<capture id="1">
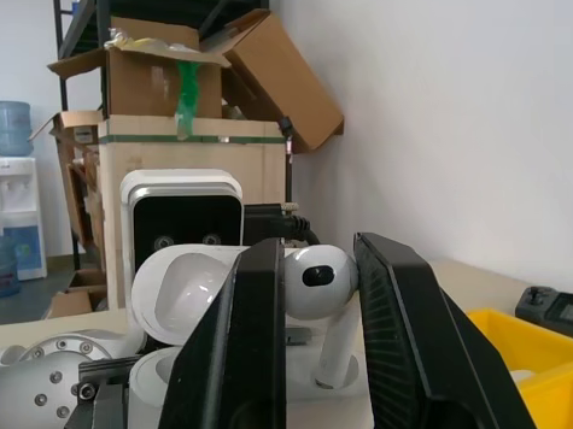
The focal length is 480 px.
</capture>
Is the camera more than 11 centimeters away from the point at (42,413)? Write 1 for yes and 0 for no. 1
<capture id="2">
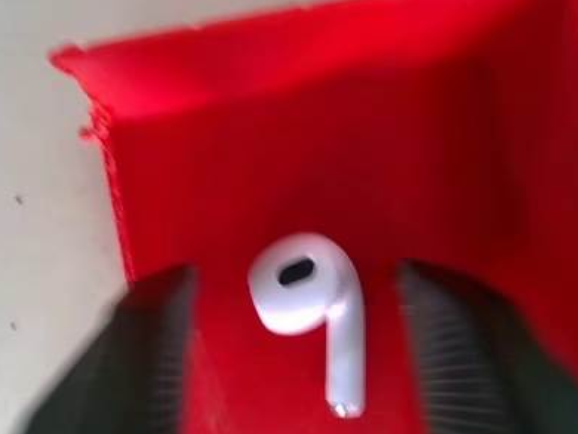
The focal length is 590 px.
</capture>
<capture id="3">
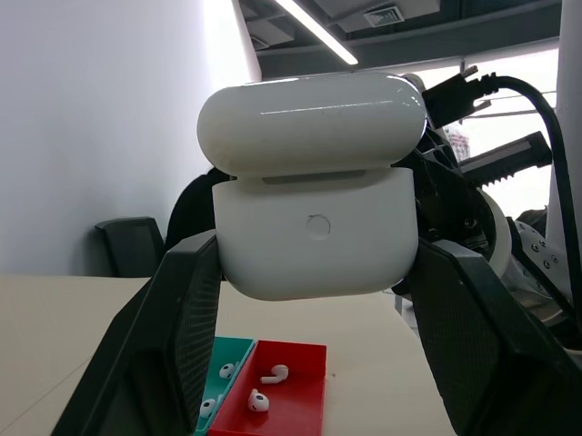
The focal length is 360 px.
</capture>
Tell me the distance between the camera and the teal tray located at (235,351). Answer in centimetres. roughly 40.3 centimeters
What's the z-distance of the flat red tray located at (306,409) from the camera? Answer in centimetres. roughly 33.6 centimeters
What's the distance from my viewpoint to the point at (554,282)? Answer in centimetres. roughly 21.1 centimeters
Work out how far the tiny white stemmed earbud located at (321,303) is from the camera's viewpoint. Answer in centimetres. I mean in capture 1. roughly 9.2 centimeters
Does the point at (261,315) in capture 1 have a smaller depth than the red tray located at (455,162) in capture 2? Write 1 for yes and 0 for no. 1
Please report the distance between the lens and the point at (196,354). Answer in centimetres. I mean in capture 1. roughly 6.5 centimeters
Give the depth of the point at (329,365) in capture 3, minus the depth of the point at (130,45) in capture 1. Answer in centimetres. -62.8 centimeters
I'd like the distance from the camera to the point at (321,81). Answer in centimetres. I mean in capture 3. roughly 7.6 centimeters
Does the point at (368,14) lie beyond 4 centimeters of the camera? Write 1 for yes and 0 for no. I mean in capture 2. 1
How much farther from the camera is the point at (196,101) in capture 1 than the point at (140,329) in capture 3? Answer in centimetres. 108.8 centimeters
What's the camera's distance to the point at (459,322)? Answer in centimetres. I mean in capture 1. roughly 6.7 centimeters
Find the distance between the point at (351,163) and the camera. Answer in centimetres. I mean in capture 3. roughly 7.9 centimeters
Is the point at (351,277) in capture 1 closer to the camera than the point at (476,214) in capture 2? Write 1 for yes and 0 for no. 1
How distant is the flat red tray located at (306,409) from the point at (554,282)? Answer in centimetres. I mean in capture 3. roughly 23.6 centimeters
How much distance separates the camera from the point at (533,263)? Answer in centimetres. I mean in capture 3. roughly 21.0 centimeters
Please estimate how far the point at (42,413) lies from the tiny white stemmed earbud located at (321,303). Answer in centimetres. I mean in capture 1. roughly 19.1 centimeters
